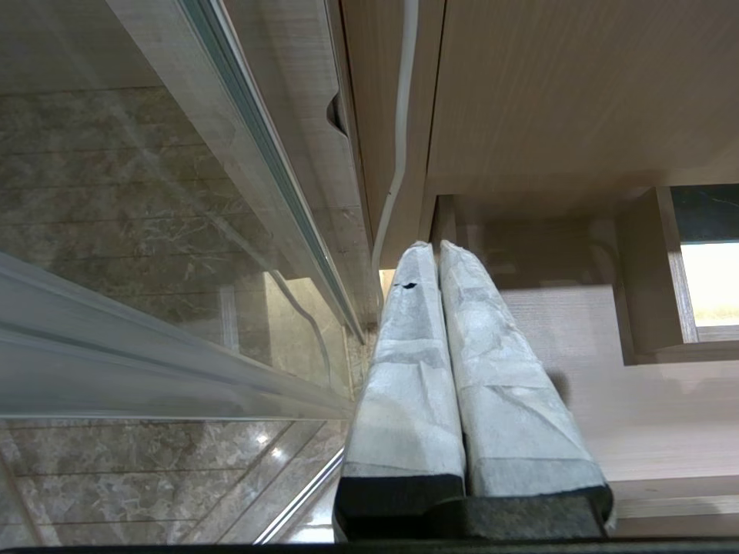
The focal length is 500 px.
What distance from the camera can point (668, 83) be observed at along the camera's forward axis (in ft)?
0.958

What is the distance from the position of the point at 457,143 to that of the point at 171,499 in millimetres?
595

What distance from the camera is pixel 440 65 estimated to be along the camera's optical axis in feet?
0.899

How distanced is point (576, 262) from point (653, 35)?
1.103 feet

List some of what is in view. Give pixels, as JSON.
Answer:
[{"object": "glass panel", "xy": [90, 269]}]

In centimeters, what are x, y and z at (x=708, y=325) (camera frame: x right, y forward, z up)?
(31.7, 45.4, -4.5)

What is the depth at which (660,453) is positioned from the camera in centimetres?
51.7

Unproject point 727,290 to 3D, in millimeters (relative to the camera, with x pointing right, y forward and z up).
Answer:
(415, 562, -15)

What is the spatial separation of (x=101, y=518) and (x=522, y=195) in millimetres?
660

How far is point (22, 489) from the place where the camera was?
26.52 inches

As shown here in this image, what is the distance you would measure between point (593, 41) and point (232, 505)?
65.9 cm

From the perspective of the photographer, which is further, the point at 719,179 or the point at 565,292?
the point at 565,292

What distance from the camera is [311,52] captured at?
217 mm

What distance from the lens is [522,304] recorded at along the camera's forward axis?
1.815 feet

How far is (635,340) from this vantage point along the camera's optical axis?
0.524 m

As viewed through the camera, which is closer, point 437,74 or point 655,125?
point 437,74

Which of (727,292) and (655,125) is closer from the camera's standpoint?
(655,125)

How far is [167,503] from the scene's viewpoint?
667mm
